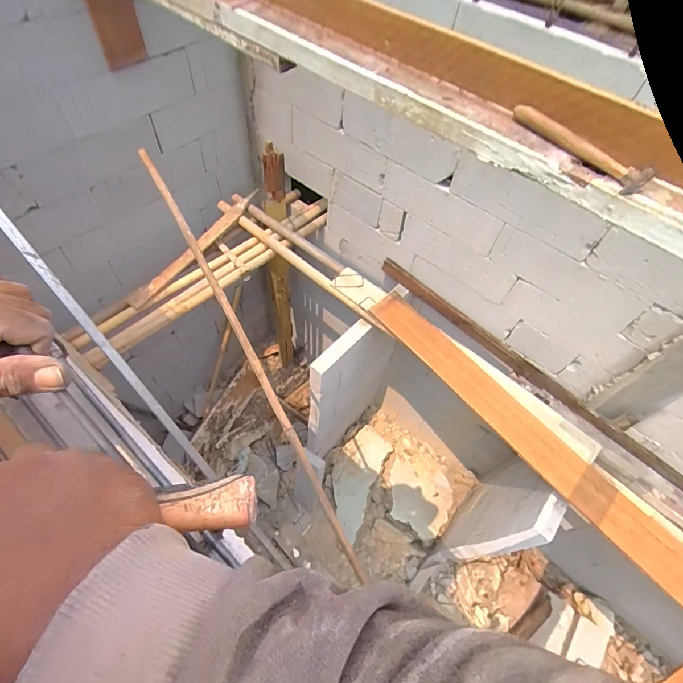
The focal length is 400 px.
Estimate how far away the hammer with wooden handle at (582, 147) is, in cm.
80.7
